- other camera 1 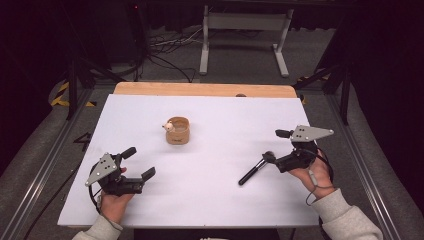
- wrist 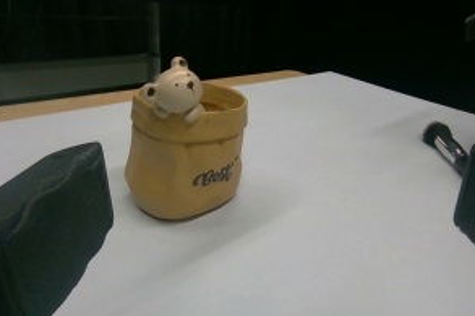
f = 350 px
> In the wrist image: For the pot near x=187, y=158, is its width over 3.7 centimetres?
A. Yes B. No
A
